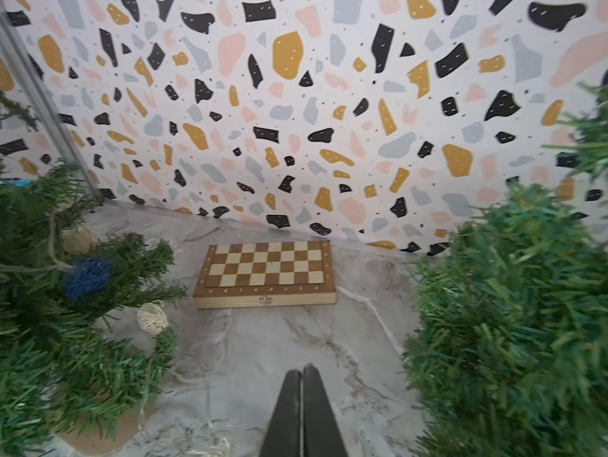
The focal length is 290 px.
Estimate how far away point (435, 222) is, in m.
0.56
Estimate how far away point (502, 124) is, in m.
0.44
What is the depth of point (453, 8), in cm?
38.1
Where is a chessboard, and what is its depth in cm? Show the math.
Pixel: (267, 273)
Endpoints: (198, 277), (332, 271)
Size in the image = sqrt((332 - 198)^2 + (277 - 271)^2) = 134 px
True size: about 23.9 cm
Distance = focal length * true size / size in the image = 290 * 23.9 / 134 = 51.7 cm
